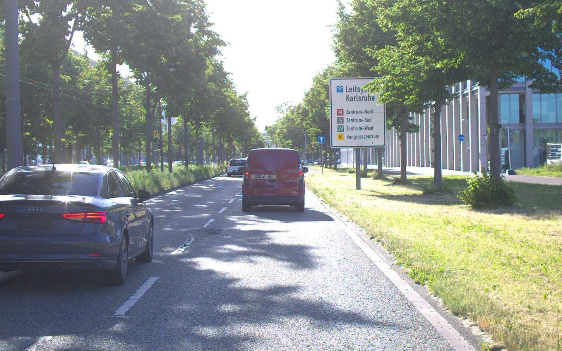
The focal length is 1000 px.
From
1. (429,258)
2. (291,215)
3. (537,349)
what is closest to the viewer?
(537,349)

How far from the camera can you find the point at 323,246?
16545 mm

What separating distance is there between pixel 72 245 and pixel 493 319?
422 cm

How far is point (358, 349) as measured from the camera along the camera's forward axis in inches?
309

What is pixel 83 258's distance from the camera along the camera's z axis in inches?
399

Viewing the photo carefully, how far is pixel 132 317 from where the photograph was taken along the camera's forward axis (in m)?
9.35

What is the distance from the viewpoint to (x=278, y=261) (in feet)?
46.9

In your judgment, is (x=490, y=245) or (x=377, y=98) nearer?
(x=490, y=245)

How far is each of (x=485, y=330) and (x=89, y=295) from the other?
174 inches

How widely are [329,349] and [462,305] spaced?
192 cm

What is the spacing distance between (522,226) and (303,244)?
20.6 feet

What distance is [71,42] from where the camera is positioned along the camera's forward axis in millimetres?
25924

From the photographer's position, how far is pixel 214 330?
28.4 feet

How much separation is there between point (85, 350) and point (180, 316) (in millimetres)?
1727

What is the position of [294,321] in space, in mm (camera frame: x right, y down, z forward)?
(141, 1364, 9234)

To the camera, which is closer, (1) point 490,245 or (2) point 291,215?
(1) point 490,245

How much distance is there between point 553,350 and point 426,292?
3.73 m

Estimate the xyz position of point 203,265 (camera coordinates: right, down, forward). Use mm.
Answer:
(-1043, 1273, 13776)

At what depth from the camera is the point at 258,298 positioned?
10.5m

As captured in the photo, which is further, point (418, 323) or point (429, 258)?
point (429, 258)

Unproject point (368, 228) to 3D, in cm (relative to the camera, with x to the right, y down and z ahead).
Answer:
(176, 110, 1981)

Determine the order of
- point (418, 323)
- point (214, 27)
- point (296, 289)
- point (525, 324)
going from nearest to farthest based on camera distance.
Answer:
point (525, 324) < point (418, 323) < point (296, 289) < point (214, 27)

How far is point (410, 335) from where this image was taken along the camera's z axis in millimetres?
8468
